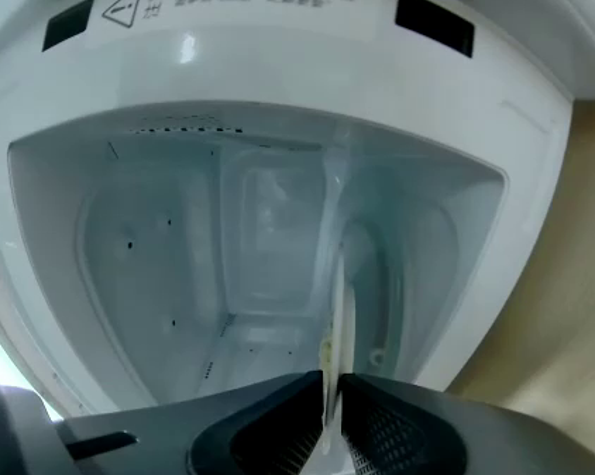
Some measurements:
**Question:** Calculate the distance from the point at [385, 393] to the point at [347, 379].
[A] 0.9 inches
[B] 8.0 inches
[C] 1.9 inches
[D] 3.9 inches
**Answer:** [A] 0.9 inches

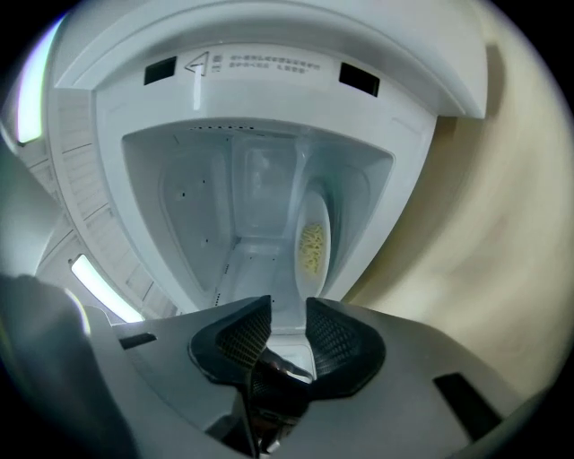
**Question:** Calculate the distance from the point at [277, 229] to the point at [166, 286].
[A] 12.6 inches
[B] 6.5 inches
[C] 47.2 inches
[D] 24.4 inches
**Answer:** [A] 12.6 inches

